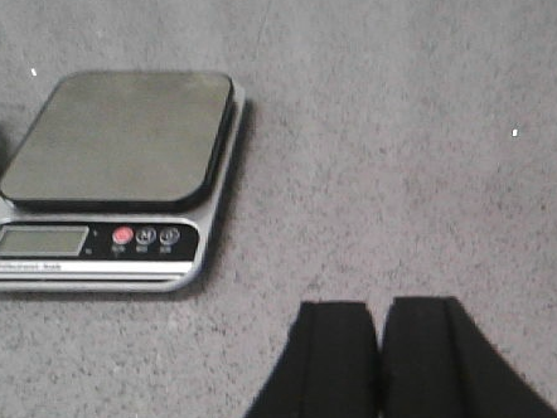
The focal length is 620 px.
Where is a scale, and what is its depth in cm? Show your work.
Pixel: (107, 202)
Edges: (1, 180), (224, 182)
Apparent size = √((224 − 1)² + (182 − 180)²) = 223 px
Real size ≈ 14.2 cm
Depth = focal length × real size ÷ apparent size = 620 × 14.2 ÷ 223 = 39.5 cm
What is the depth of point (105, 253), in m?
0.382
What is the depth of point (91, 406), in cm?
33.5
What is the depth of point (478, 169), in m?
0.463
